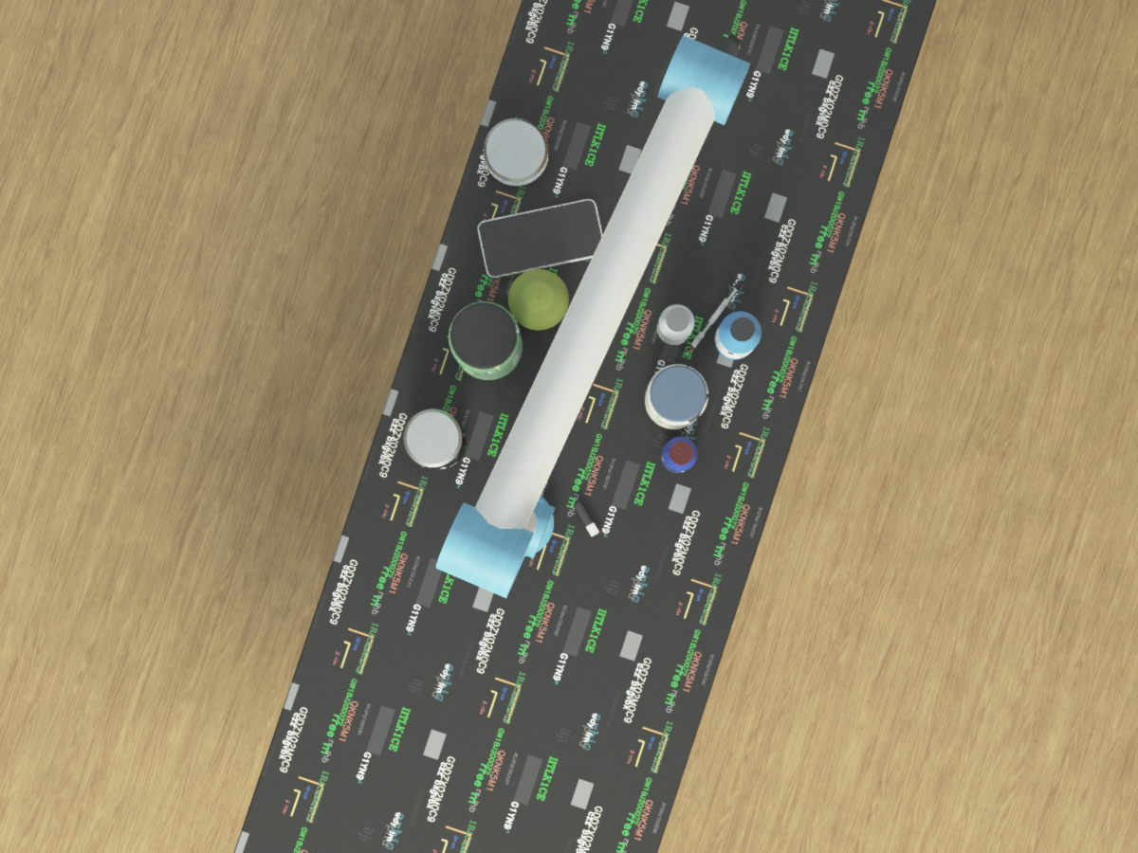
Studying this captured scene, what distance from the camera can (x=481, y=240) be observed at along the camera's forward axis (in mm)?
2795

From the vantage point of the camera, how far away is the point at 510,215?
2.80 metres

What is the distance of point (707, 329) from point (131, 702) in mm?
1458

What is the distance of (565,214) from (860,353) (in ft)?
3.57

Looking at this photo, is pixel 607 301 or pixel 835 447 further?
pixel 835 447

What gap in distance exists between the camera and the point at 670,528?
9.127ft

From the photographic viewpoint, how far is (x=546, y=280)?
8.968ft

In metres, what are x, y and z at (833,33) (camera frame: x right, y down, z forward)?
(0.351, -0.522, 2.817)

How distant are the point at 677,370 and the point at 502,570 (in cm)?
71.5

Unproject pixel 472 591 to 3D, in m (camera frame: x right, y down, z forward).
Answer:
(-0.126, 0.217, 2.778)

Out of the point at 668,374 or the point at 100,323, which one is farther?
the point at 100,323

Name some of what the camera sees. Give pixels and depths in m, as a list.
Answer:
- bottle (738, 335): 2.661 m

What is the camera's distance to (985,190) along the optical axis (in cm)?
375.8

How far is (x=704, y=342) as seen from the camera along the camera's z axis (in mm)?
2795

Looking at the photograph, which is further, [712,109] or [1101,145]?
[1101,145]

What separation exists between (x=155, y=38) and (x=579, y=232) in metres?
1.31

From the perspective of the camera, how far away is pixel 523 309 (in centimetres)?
273.2

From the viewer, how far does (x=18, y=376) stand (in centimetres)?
374.5
